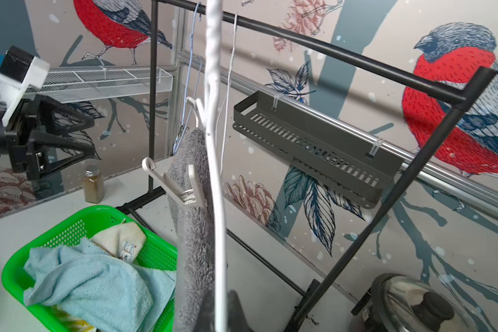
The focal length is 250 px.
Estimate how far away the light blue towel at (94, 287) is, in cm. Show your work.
Physical size ≈ 31.2 cm
Edge pixels: (26, 262), (161, 312)
Size in the image = √((161 - 26)² + (312 - 262)²) = 144 px
Distance from the camera = focal length × physical size / size in the image = 250 × 31.2 / 144 = 54.2 cm
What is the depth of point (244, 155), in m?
0.921
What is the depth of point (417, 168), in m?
0.361
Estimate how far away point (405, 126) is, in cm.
57.5
